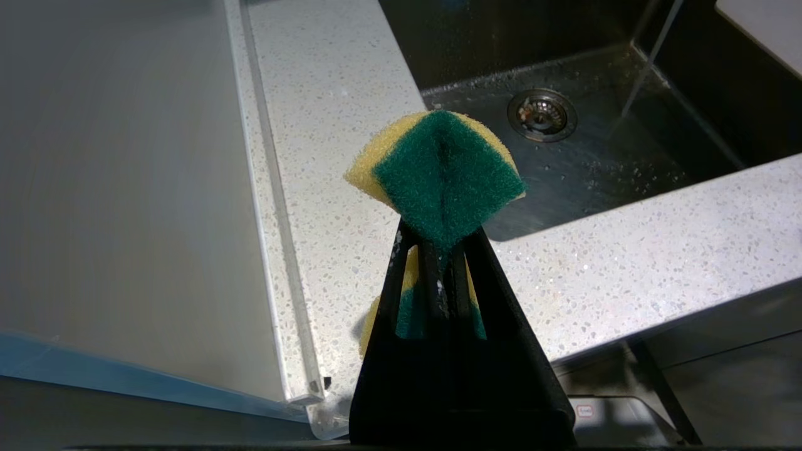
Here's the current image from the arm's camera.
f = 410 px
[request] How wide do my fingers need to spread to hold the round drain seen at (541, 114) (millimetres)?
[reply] 118mm.
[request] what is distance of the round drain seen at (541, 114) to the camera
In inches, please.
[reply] 27.8in.
